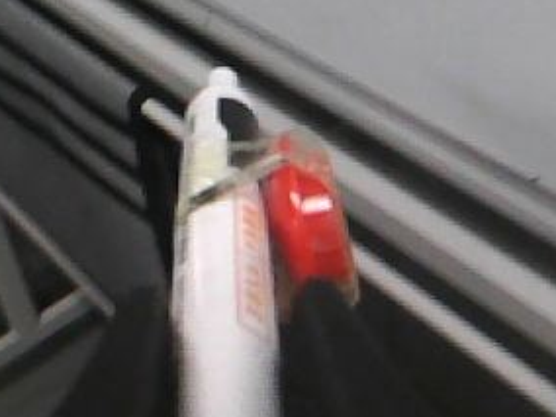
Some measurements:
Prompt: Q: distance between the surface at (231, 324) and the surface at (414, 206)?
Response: 291 mm

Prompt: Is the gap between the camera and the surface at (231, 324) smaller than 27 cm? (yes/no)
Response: yes

